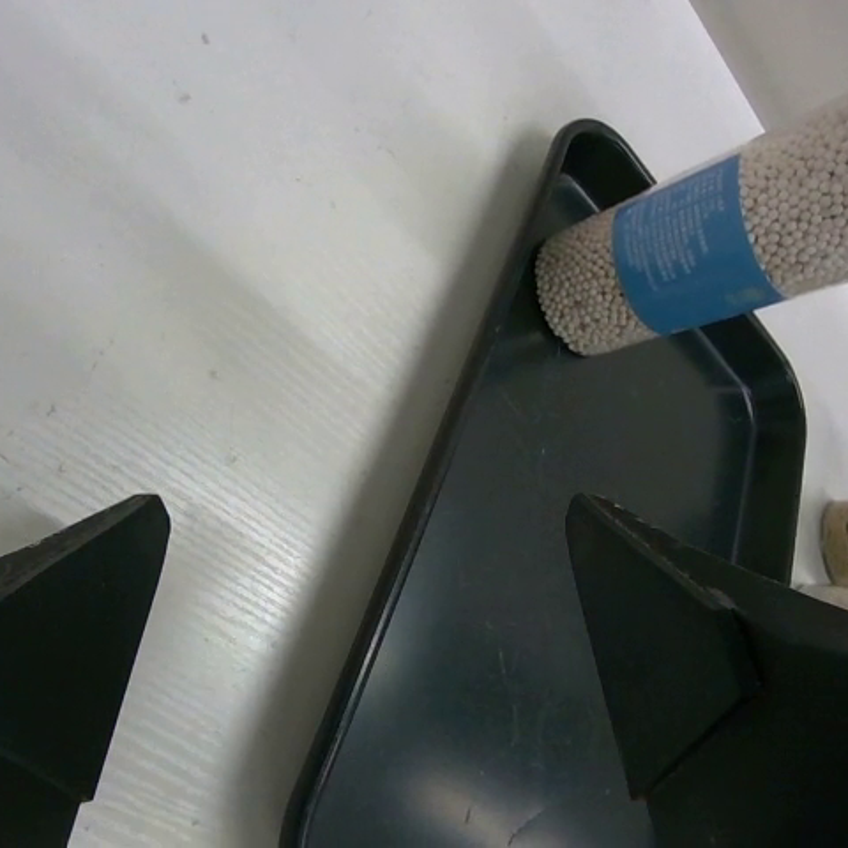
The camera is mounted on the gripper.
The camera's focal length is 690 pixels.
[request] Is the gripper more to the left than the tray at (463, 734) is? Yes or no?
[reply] yes
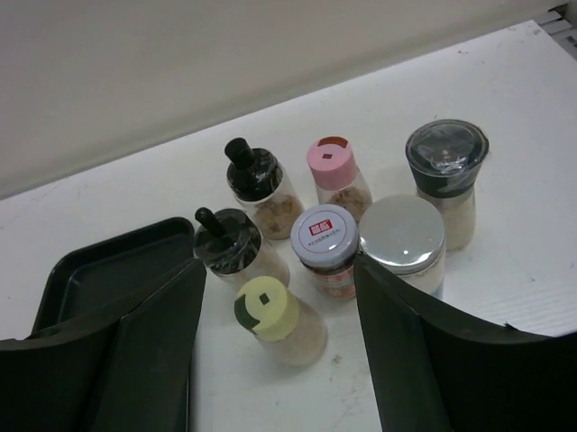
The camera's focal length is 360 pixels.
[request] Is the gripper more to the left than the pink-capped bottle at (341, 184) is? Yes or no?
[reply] yes
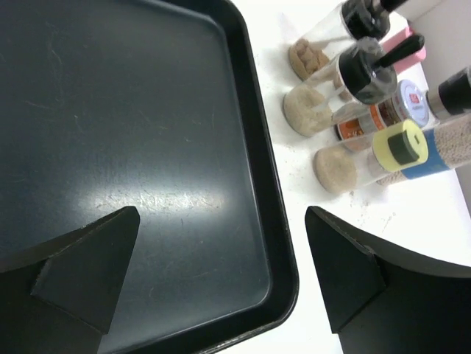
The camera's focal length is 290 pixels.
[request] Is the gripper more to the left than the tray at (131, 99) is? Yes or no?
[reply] no
